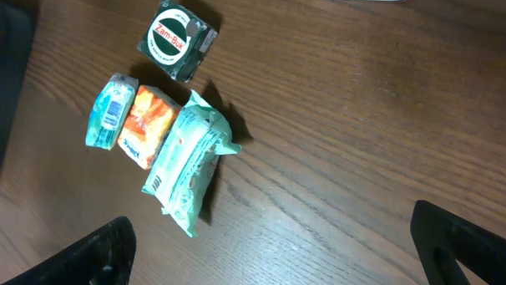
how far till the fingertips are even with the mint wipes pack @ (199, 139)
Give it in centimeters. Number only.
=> 14.7
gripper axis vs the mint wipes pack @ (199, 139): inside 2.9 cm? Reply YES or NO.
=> NO
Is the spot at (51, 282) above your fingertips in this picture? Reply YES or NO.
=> NO
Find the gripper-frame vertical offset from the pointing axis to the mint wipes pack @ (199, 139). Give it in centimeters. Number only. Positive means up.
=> -3.5
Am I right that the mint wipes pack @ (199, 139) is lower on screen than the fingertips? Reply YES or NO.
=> NO
